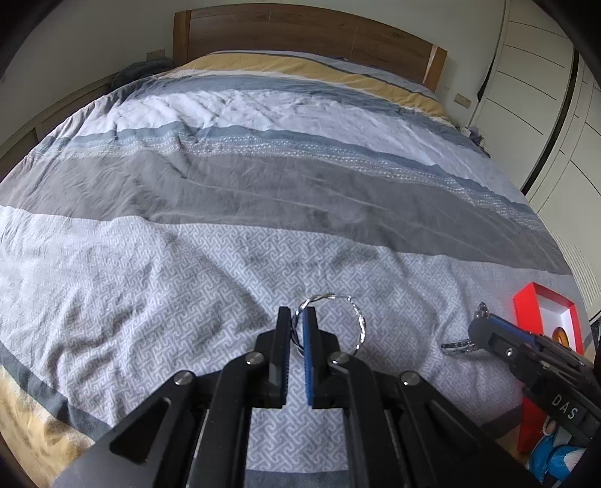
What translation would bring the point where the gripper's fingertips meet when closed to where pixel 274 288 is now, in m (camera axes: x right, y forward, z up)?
(-0.016, 0.035, 0.009)

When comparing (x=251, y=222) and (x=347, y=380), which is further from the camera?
(x=251, y=222)

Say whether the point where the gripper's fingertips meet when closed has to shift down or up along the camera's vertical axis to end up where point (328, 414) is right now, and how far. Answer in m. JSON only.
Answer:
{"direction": "down", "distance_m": 0.063}

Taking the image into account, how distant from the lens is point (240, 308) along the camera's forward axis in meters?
0.152

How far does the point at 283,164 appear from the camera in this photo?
0.914 ft

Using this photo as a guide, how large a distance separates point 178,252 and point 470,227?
14.27 inches

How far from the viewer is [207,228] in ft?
0.617

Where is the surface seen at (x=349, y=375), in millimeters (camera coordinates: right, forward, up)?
(18, 69, -42)

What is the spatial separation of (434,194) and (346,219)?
198 millimetres

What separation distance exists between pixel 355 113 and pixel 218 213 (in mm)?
525

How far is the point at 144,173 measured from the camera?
0.774ft

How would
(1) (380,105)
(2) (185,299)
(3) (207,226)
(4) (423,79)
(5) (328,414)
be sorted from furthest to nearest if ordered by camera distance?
(4) (423,79)
(1) (380,105)
(3) (207,226)
(2) (185,299)
(5) (328,414)

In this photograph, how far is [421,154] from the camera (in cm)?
40.8

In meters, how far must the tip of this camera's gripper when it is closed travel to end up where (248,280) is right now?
0.053

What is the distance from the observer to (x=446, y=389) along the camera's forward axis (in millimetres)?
131

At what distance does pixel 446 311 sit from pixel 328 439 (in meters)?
0.151

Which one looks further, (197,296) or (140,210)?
(140,210)

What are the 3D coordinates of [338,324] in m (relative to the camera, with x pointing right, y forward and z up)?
(0.029, 0.157, -0.051)

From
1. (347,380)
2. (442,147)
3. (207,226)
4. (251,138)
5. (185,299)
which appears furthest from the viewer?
(442,147)

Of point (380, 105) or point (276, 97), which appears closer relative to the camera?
point (276, 97)

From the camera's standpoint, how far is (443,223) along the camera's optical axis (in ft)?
0.847

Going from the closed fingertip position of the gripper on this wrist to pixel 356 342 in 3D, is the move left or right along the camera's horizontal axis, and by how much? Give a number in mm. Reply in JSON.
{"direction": "right", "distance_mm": 42}

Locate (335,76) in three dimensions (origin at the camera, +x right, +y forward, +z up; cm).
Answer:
(18.6, 86.3, 84.8)

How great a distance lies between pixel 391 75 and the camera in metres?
0.967

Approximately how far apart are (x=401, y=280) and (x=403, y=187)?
172mm

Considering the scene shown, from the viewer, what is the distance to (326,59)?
2.970 ft

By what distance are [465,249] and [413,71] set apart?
5.219 feet
